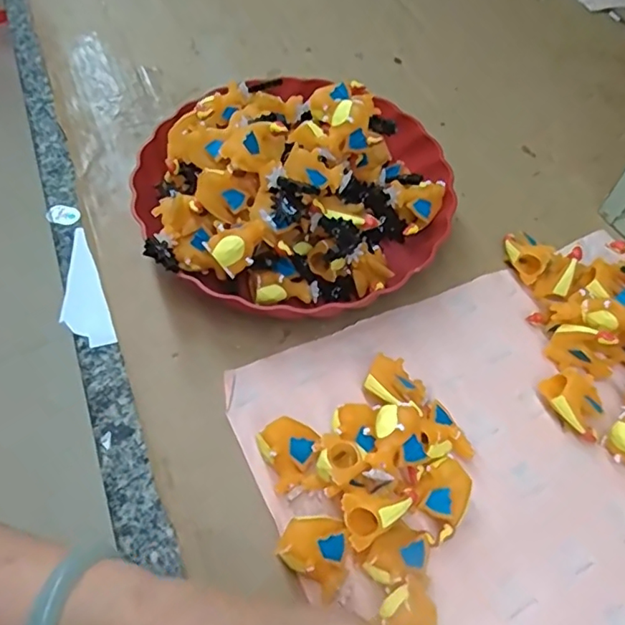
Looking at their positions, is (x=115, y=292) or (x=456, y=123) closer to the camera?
(x=115, y=292)

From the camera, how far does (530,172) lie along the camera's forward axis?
511 mm

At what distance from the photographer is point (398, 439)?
0.317 meters

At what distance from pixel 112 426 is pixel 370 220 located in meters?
0.226

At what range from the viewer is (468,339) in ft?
1.346

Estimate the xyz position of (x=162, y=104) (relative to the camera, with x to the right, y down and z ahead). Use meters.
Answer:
(-0.150, -0.208, 0.551)

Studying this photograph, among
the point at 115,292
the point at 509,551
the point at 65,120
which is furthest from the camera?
the point at 65,120

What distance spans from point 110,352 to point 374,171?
0.803 ft

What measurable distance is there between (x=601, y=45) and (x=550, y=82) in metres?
0.107

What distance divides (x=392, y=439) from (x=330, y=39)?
0.479 meters

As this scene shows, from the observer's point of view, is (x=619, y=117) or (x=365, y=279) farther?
(x=619, y=117)

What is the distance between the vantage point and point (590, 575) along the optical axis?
12.80 inches

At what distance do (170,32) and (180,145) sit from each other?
0.273 metres

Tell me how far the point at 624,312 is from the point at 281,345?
0.238 m

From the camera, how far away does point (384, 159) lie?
455 mm

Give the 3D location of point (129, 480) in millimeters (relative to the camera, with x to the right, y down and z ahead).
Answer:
(-117, 107, 352)

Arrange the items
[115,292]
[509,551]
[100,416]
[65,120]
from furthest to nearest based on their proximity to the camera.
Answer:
[65,120]
[115,292]
[100,416]
[509,551]

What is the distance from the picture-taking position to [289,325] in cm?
40.8

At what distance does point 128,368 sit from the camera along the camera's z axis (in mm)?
393

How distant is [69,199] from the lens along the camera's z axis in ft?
1.569

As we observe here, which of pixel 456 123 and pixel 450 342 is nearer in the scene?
pixel 450 342

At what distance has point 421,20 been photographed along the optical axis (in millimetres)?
637

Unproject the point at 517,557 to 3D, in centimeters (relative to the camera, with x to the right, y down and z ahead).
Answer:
(12.2, 14.6, 32.9)
